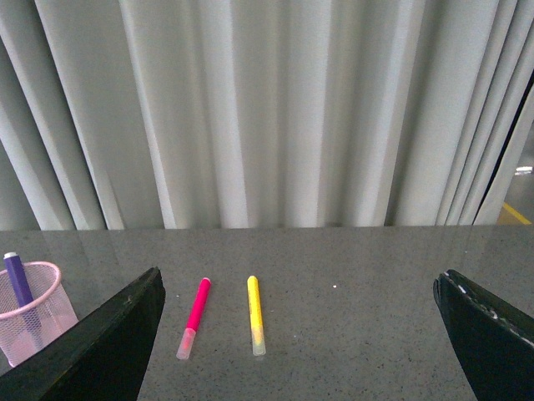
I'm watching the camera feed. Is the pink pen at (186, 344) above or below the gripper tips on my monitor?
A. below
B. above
A
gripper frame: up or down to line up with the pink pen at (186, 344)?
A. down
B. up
A
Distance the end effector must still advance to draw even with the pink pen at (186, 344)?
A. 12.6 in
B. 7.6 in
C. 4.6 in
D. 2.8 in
B
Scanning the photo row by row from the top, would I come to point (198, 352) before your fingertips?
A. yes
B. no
B
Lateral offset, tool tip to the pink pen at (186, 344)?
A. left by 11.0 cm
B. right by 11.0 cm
A
